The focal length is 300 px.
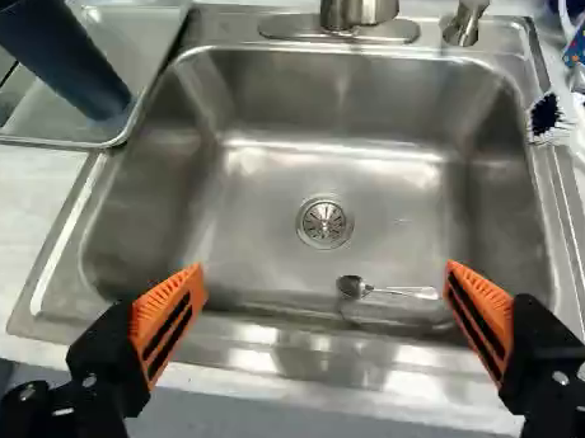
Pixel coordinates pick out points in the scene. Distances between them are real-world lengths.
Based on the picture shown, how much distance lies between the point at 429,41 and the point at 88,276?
57.0cm

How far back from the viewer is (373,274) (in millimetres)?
536

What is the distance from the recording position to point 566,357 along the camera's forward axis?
0.099 m

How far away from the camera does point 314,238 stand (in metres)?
0.584

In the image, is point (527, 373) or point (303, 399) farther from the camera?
point (303, 399)

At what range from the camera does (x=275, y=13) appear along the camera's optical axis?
503 mm

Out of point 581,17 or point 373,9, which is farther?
point 581,17

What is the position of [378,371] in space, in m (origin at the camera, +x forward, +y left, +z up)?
(0.297, -0.084, -0.148)

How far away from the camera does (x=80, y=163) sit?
436mm

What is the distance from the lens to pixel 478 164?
47.2 cm

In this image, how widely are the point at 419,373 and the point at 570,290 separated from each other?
18.5 centimetres

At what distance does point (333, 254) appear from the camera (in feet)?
1.856

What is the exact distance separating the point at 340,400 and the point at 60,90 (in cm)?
48.8

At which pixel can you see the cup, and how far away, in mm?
[51, 41], 343 mm

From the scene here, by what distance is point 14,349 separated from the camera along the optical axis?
354 mm

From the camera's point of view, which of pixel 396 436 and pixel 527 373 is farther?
pixel 396 436

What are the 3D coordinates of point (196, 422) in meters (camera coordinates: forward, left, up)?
(1.077, 0.312, -0.671)

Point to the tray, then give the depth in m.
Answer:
(157, 26), 0.524 m

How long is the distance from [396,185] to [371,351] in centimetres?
36.5
